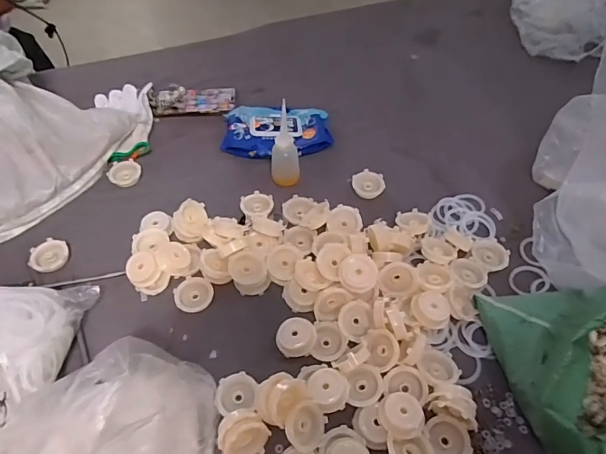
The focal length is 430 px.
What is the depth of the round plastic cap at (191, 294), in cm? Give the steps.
Opposite edges: (173, 293), (214, 293)
Actual size ≈ 5.9 cm
Apparent size = 214 - 173 = 41 px
Distance = focal length · actual size / apparent size = 430 · 5.9 / 41 = 61.9 cm
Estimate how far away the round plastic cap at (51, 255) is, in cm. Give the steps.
Opposite edges: (29, 255), (69, 255)
Actual size ≈ 6.1 cm
Apparent size = 69 - 29 = 40 px
Distance = focal length · actual size / apparent size = 430 · 6.1 / 40 = 65.6 cm
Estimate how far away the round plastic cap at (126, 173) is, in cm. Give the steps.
Opposite edges: (106, 173), (142, 173)
Actual size ≈ 6.3 cm
Apparent size = 142 - 106 = 36 px
Distance = focal length · actual size / apparent size = 430 · 6.3 / 36 = 75.2 cm
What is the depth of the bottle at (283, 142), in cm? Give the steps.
Opposite edges: (284, 98), (284, 186)
Actual size ≈ 14.6 cm
Apparent size = 186 - 98 = 88 px
Distance = focal length · actual size / apparent size = 430 · 14.6 / 88 = 71.3 cm
